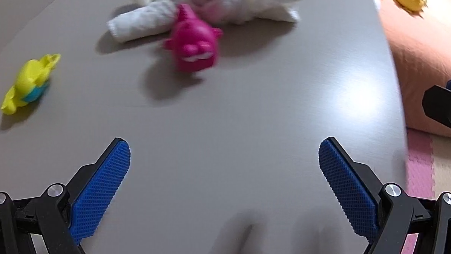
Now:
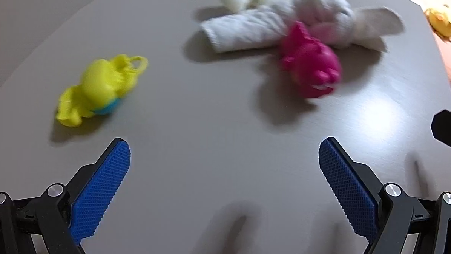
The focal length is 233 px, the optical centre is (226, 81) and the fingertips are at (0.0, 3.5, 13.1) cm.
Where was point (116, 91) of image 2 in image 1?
[34, 82]
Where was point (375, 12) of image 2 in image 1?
out of view
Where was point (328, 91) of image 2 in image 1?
[205, 63]
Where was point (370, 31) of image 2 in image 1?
[264, 1]
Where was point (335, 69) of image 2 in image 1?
[207, 41]
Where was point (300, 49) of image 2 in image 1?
[177, 28]
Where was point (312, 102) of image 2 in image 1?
[197, 76]
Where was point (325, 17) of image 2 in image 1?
out of view
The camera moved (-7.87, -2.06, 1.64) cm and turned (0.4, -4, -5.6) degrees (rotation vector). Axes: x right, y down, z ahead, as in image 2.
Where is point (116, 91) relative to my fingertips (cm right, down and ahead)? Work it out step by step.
In image 1: (34, 82)
Lens distortion: too large to triangulate
Depth by eye ≈ 14.7 cm
Right of the camera ≈ -7.5 cm
Down from the camera ≈ 0.7 cm
Offset = (right, down, depth) − fingertips = (-7.5, 0.7, 14.7) − (0.0, 3.5, 13.1) = (-7.5, -2.8, 1.6) cm
Would closing now pinch that exact spot? no
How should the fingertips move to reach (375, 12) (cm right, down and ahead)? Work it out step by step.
In image 1: out of view, so can't triangulate
Depth by eye ≈ 17.2 cm
Right of the camera ≈ 13.5 cm
Down from the camera ≈ -6.2 cm
Offset = (right, down, depth) − fingertips = (13.5, -6.2, 17.2) − (0.0, 3.5, 13.1) = (13.5, -9.7, 4.1) cm
Would closing now pinch that exact spot? no
